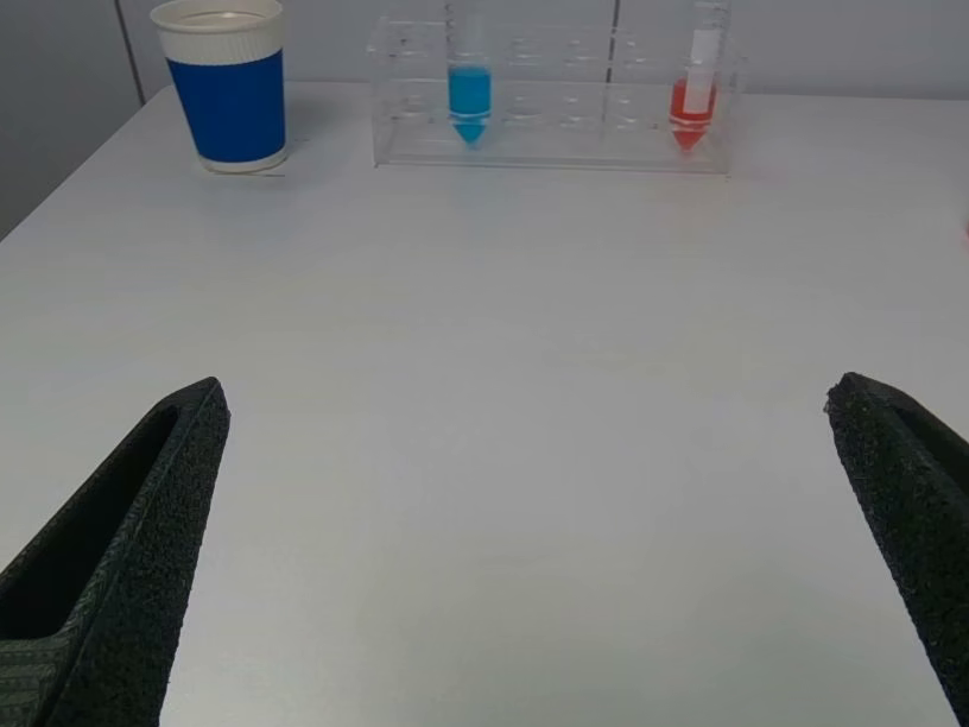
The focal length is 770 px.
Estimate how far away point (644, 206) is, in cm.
47.8
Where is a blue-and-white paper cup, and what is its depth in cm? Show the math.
Pixel: (233, 90)
Endpoints: (176, 87), (283, 84)
Size in pixels = sqrt((283 - 176)^2 + (87 - 84)^2) = 107 px
Actual size ≈ 6.4 cm
Depth = focal length * actual size / size in pixels = 770 * 6.4 / 107 = 46.1 cm
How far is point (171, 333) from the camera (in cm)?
37.1
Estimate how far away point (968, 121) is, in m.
0.601
